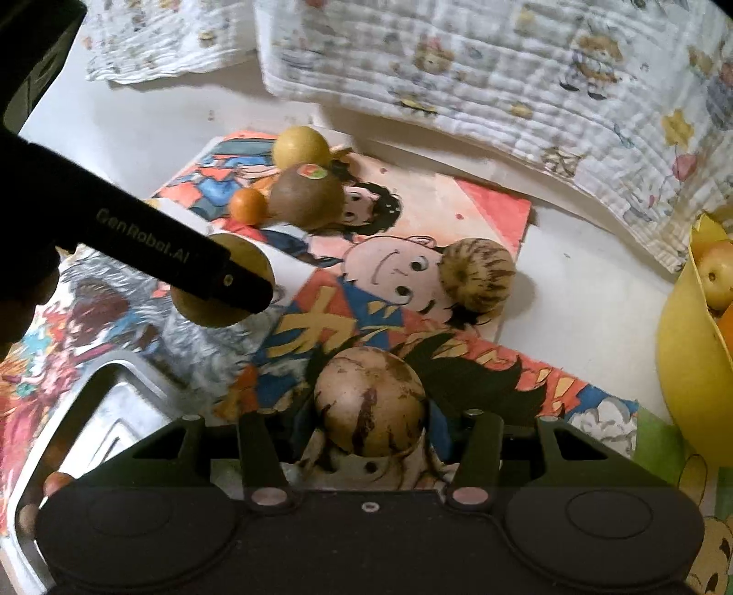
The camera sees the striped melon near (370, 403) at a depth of 4.5 inches.
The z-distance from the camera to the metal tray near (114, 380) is 7.6 inches.
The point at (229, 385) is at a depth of 8.0 inches.
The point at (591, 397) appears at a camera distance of 7.8 inches.
